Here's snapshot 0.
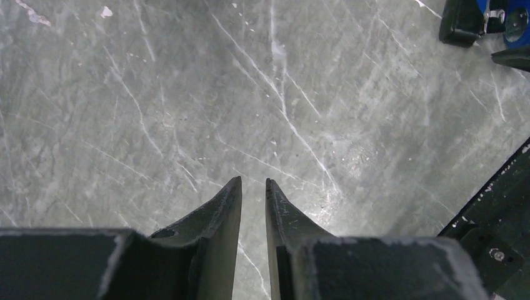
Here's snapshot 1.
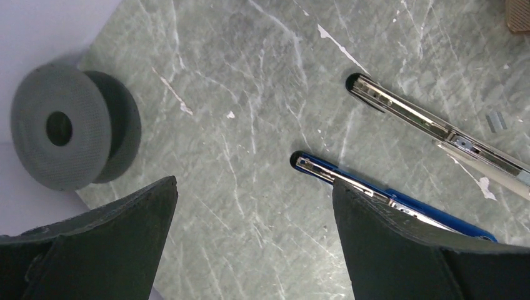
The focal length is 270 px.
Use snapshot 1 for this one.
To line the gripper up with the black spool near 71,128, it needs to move 304 mm left.
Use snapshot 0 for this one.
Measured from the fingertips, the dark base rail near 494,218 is 296 mm away.
